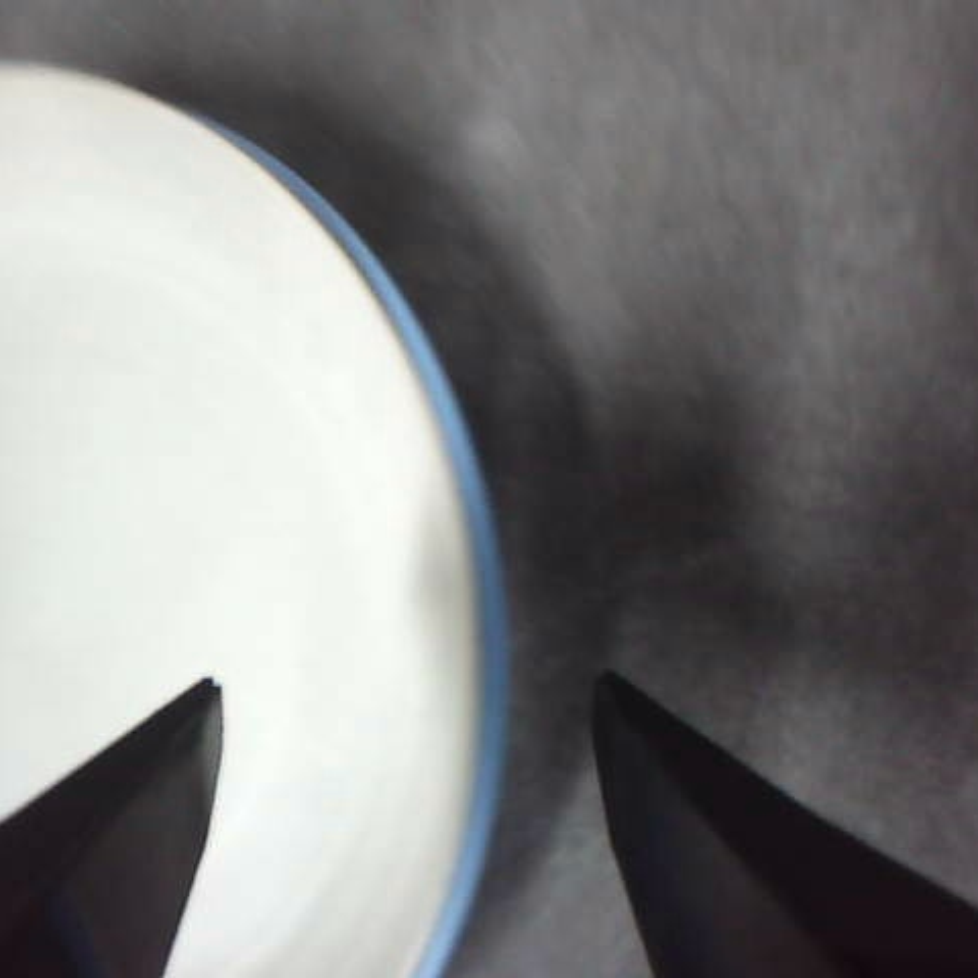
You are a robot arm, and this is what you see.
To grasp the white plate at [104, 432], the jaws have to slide left.
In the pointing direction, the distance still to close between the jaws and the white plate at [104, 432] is 3 in.
